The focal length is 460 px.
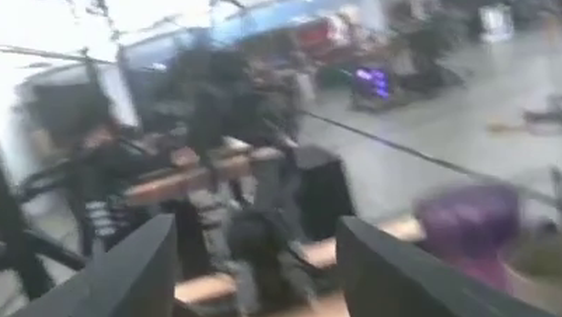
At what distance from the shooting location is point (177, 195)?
1.826m

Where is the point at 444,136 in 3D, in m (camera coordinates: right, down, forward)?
(1.333, -0.176, 3.971)

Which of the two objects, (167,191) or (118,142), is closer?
(167,191)

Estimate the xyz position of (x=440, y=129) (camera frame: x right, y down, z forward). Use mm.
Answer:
(1359, -245, 4154)

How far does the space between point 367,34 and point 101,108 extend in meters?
2.978

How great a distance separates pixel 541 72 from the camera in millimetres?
4502

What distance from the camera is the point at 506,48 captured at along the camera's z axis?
15.000 feet

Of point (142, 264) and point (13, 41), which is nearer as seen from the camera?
point (142, 264)

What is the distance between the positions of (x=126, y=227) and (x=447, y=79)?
385.7 cm

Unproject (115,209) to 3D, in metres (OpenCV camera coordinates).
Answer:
(-0.704, 0.218, 1.853)

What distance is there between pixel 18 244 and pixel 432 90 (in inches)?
186.29

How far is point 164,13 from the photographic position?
13.862ft

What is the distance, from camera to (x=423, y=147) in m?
3.832

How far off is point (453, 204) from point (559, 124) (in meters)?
3.572

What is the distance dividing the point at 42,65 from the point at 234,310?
3664mm

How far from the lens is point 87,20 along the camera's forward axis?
10.884 ft

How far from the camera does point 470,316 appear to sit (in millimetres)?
66

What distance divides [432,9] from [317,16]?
1.094 m

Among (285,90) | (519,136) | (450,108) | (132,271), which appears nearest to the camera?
(132,271)

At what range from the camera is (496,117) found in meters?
4.014

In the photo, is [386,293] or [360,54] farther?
[360,54]

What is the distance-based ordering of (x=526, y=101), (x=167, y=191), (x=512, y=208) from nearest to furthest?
(x=512, y=208)
(x=167, y=191)
(x=526, y=101)

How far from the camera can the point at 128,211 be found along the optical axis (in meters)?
1.835
